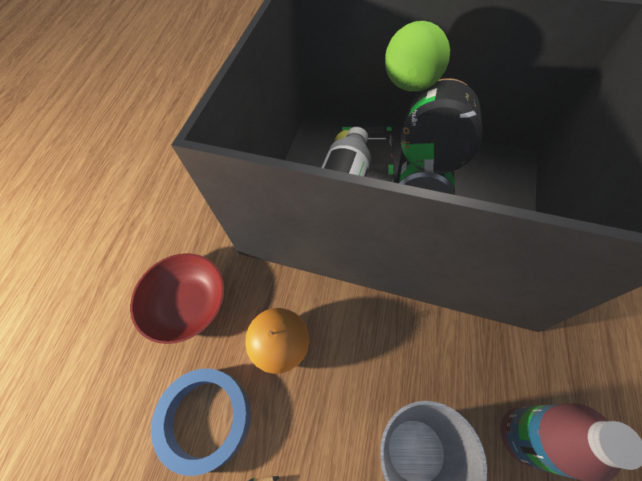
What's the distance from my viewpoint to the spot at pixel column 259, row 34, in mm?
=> 384 mm
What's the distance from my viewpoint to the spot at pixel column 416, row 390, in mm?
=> 398 mm
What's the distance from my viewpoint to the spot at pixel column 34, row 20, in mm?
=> 802 mm
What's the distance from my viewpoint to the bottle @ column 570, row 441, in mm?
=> 273 mm
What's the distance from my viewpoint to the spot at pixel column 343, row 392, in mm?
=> 401 mm
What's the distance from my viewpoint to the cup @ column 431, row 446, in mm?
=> 369 mm
